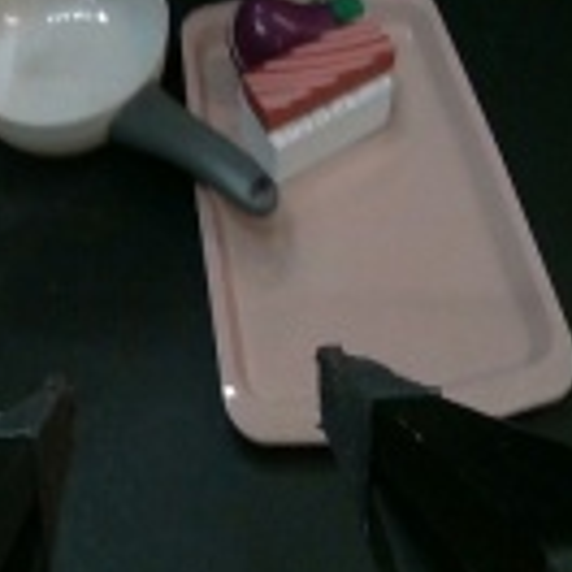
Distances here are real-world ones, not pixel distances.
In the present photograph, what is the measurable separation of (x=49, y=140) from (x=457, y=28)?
0.818 ft

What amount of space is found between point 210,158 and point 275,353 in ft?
0.248

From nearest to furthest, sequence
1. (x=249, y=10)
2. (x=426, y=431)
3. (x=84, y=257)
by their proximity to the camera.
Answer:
(x=426, y=431) → (x=84, y=257) → (x=249, y=10)

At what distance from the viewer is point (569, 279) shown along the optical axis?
0.341 m

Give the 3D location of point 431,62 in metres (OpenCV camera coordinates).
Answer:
(0.082, -0.097, 0.409)

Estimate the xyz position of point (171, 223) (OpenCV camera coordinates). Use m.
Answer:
(-0.059, -0.024, 0.339)

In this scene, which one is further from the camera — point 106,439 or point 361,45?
point 361,45

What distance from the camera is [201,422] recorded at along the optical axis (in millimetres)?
288

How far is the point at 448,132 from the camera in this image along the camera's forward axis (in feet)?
1.256

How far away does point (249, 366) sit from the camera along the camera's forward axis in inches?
11.90

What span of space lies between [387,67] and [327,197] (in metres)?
0.063

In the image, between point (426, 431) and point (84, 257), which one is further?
point (84, 257)

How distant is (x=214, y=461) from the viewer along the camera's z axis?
0.280m

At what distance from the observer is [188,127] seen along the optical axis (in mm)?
328

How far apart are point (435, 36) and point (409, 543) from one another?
1.087 ft

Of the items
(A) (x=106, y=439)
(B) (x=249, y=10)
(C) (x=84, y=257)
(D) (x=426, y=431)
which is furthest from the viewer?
(B) (x=249, y=10)

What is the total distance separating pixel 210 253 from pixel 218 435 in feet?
0.234

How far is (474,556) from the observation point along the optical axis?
93 mm

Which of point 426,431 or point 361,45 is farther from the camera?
point 361,45

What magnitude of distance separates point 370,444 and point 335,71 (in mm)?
253

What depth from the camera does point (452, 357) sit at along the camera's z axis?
31.3cm

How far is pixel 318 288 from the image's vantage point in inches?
12.85

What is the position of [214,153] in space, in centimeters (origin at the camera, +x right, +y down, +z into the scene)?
(-3.4, -4.7, 31.9)
